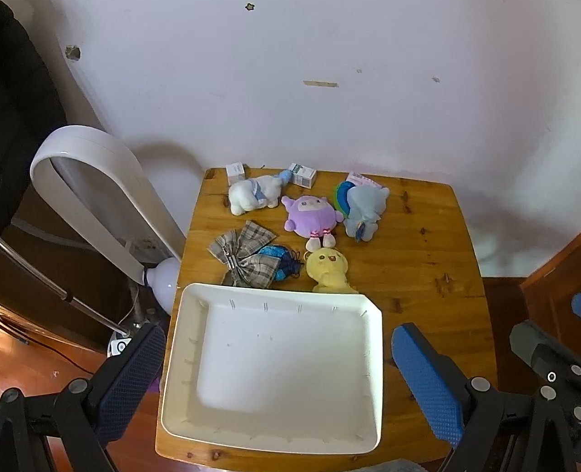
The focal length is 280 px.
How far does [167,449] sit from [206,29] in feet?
2.307

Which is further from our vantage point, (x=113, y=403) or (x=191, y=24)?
(x=191, y=24)

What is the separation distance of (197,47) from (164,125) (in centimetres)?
20.0

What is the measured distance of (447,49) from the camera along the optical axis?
362 millimetres

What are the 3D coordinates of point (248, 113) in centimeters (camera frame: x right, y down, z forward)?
(-8.0, -24.4, 51.2)

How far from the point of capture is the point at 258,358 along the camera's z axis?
438 millimetres

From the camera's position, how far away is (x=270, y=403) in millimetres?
396

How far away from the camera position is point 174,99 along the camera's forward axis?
0.475 meters

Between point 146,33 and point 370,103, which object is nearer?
point 146,33

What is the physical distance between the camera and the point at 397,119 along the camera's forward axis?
1.676 feet

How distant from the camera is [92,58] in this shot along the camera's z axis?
35.8 centimetres

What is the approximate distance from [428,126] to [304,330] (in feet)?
1.586

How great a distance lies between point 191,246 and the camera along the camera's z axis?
1.763ft

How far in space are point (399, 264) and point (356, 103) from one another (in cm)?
34.7

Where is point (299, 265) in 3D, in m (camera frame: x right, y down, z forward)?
(0.017, 0.058, 0.544)

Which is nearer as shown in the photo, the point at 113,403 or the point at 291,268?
the point at 113,403

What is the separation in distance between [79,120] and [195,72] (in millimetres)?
332

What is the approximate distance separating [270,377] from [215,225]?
12.76 inches

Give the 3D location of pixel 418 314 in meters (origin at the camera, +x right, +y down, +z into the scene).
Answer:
(0.267, 0.160, 0.519)

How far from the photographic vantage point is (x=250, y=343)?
450 mm

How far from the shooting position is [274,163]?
0.629 m
